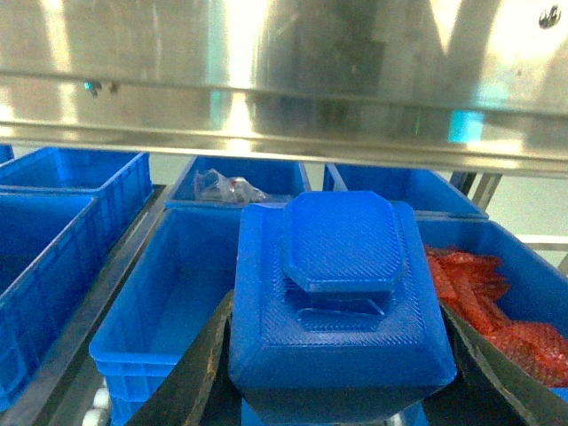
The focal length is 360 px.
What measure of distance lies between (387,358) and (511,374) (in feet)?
0.08

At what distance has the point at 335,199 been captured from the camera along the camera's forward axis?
8.0cm

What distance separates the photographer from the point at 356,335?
6.9 centimetres

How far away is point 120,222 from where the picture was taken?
95.6cm

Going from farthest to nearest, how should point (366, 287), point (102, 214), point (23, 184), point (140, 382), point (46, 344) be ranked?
point (23, 184), point (102, 214), point (46, 344), point (140, 382), point (366, 287)

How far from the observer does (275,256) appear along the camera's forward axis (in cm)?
7.8

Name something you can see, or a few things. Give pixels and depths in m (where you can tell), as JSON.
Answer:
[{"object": "steel shelf rail", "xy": [284, 98]}, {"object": "empty blue bin", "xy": [155, 311], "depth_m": 0.653}]

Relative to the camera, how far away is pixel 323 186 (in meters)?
1.15

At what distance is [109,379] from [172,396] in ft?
1.48

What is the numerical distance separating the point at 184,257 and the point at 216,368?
0.80 m

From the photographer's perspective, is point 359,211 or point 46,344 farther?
point 46,344

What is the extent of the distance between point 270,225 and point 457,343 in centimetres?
4.8

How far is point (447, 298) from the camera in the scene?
2.270 ft

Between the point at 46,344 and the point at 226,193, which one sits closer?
the point at 46,344

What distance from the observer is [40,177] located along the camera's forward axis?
3.516 ft

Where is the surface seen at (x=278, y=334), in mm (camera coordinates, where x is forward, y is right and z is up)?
(68, -2, -21)

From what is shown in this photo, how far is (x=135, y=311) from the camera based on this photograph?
54.5 cm

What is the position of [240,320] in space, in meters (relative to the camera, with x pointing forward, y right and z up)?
(0.068, -0.010, -0.019)
